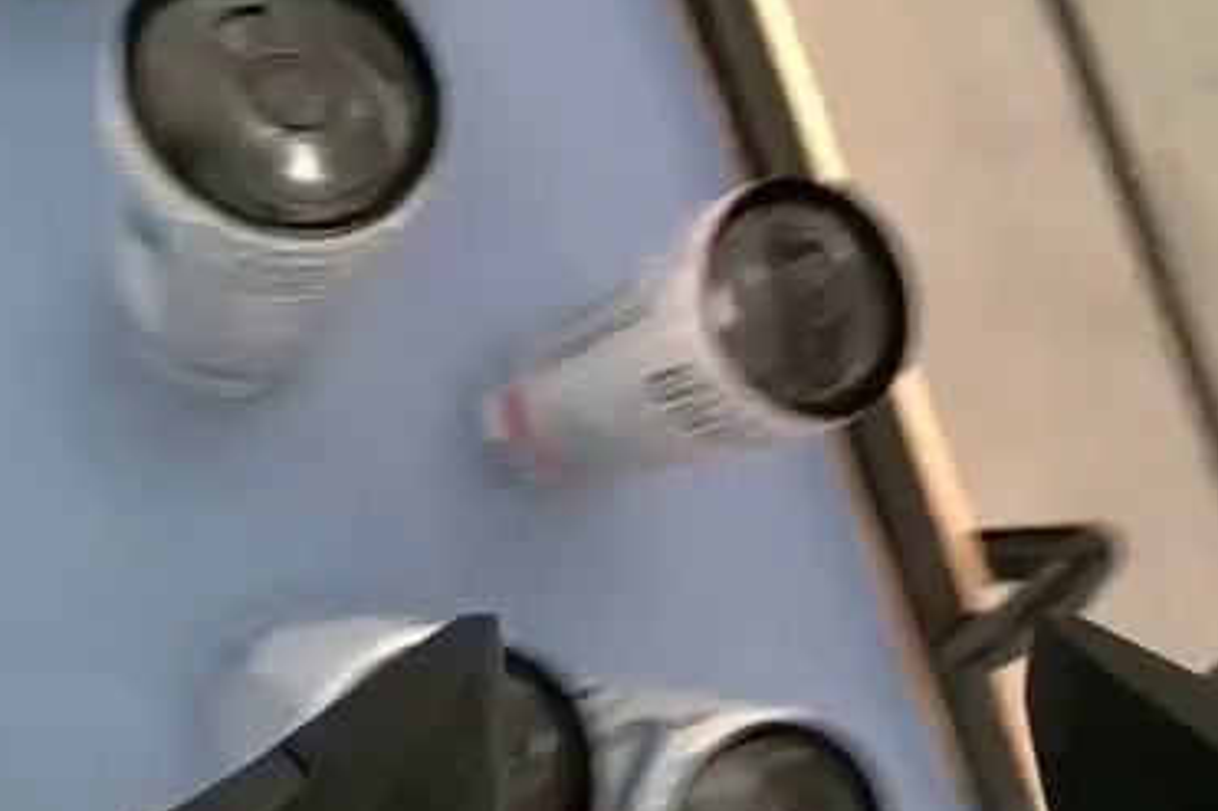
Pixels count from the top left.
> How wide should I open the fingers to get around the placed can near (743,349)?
4.6 cm
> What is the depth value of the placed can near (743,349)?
22.3 cm
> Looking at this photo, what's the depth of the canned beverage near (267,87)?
18.7 cm
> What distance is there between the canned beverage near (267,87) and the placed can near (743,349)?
10.2 cm
